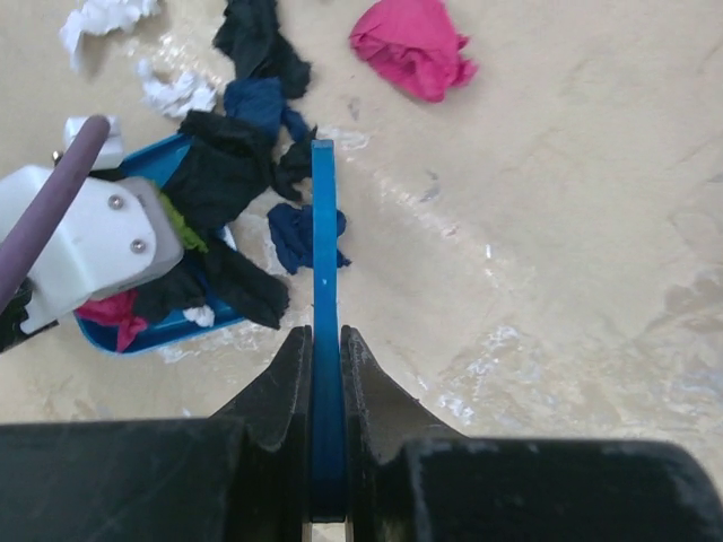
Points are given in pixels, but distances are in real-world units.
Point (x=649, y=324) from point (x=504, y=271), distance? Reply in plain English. Point (x=649, y=324) and point (x=504, y=271) are 0.104 m apart.
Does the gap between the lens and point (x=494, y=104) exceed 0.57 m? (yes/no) No.
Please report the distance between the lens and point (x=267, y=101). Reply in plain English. The distance between the camera and point (x=267, y=101) comes out to 0.293 m.
